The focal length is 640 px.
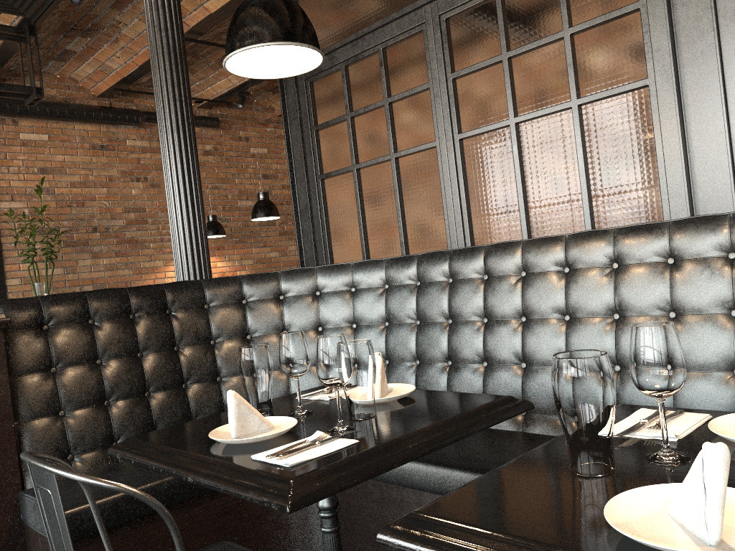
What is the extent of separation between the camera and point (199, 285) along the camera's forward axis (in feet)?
9.93

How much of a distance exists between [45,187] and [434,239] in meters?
5.20

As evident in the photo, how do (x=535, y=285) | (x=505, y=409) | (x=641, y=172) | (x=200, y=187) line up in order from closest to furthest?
(x=505, y=409) → (x=535, y=285) → (x=641, y=172) → (x=200, y=187)

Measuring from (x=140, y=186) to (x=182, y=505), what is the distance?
19.3 ft

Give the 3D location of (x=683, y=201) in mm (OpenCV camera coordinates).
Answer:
(1199, -279, 2413)

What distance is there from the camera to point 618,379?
2.13m

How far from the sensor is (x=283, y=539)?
2.56 metres

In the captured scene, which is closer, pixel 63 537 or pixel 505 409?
pixel 63 537

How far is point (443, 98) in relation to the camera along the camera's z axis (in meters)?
3.18

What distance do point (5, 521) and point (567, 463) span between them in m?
2.08

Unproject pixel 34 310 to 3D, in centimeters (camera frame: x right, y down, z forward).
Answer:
(-132, 14, 253)

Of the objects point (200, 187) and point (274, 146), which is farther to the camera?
point (274, 146)

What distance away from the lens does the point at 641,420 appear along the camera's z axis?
1.35m

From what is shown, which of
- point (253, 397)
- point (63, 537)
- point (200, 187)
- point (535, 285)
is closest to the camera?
point (63, 537)

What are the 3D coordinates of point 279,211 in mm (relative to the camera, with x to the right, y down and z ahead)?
(-1231, -899, 8910)

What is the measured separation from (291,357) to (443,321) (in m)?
1.03

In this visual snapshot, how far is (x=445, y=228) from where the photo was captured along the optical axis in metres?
3.26

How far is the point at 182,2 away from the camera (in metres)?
5.39

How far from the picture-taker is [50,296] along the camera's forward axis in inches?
103

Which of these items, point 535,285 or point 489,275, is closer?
point 535,285

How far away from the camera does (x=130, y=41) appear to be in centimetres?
611

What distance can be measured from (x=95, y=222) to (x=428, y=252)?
5.47 metres

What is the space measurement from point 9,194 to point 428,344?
18.4 feet
